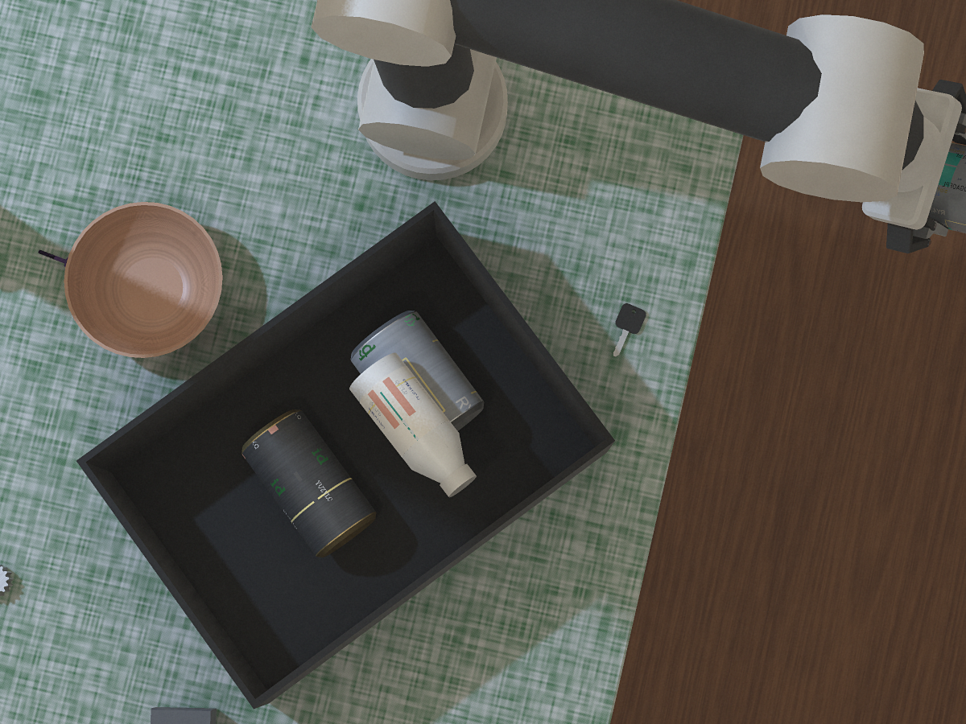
Which is the more distant of the bottle at x=413, y=423 and point x=953, y=334? -> Point x=953, y=334 is further.
Determine the distance from the key at x=628, y=323 to the bowl at x=143, y=279. -> Straight line: 0.45 metres.
Report the depth value at point x=53, y=2. -> Maybe 1.86 metres.
If I'm looking through this camera, how far away is the key at x=628, y=323? -> Around 1.81 metres.
Which one is more in the foreground, point x=447, y=22 or the bowl at x=143, y=279? -> Point x=447, y=22, I think.
distance from camera to the can at x=308, y=483? -> Roughly 1.73 metres from the viewpoint.
